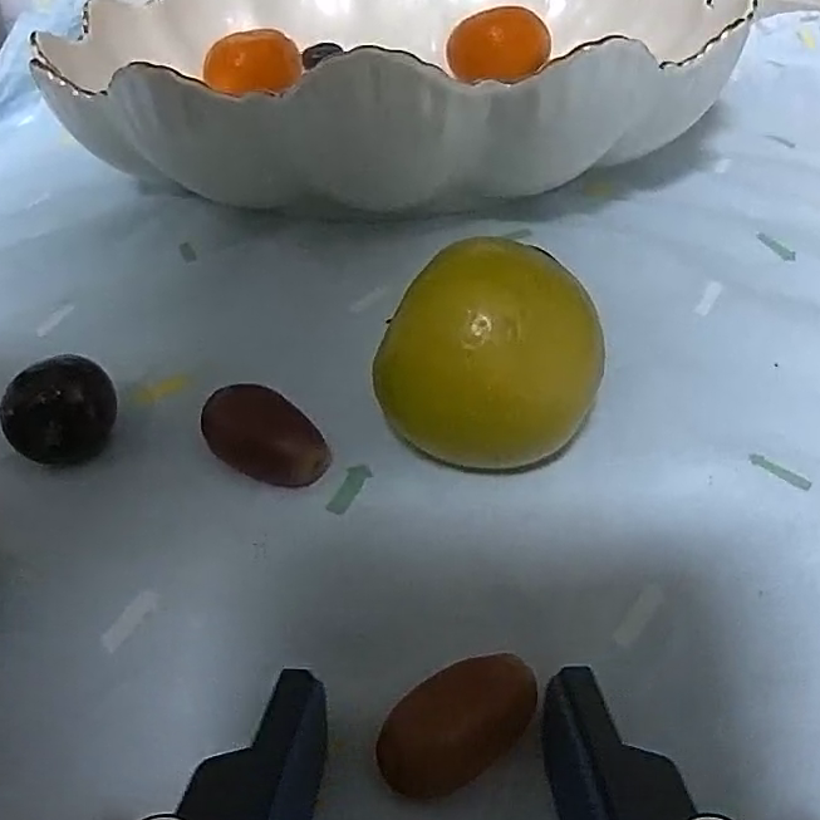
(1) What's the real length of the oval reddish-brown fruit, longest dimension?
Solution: 30 millimetres
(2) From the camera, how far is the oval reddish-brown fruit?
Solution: 115 millimetres
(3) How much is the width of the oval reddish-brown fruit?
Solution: 18 millimetres
